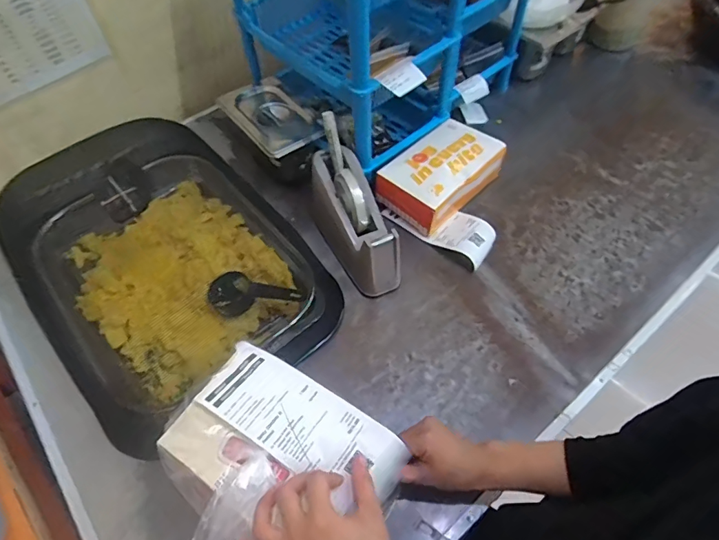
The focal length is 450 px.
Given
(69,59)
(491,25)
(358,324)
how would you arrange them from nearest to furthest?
(358,324)
(69,59)
(491,25)

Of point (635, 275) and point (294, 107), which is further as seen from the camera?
point (294, 107)

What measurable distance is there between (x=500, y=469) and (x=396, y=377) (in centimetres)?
17.0

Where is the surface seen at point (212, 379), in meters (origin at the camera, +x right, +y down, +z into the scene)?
(-0.142, 0.106, 0.438)

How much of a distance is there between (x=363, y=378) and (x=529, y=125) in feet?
1.84

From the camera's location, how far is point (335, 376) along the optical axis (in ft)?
1.83

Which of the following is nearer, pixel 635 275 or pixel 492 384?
pixel 492 384

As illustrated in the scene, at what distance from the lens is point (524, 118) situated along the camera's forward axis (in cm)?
82.3

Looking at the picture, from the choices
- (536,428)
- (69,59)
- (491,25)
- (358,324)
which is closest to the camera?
(536,428)

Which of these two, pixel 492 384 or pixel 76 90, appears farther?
pixel 76 90

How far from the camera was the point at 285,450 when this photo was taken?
392mm

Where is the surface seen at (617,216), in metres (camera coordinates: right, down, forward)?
(0.382, -0.079, 0.673)

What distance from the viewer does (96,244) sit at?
662mm

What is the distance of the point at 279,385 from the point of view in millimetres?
433

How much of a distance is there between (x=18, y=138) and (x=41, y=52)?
13.3 centimetres

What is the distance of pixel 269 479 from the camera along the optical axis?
375 mm

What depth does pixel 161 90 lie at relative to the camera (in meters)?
0.80

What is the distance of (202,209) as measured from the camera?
2.202 feet

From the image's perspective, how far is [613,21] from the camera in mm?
939

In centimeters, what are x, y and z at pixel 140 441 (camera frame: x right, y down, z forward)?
(-24.3, 19.0, 50.5)

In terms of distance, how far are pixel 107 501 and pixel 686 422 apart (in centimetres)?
55.2

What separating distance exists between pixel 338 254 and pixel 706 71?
0.77m

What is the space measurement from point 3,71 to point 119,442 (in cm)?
52.9
